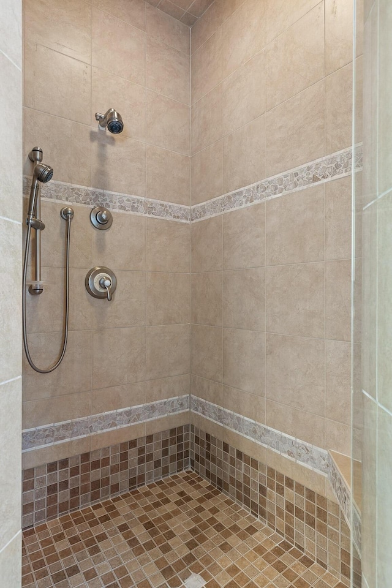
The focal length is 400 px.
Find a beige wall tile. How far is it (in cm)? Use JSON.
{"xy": [296, 58], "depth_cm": 162.9}
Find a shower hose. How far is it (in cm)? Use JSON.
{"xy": [66, 294], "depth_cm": 178.6}
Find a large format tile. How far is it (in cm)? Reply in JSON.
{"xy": [296, 131], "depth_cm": 162.7}
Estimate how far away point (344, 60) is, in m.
1.448
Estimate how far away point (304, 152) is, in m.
1.599
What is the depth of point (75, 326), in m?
1.844
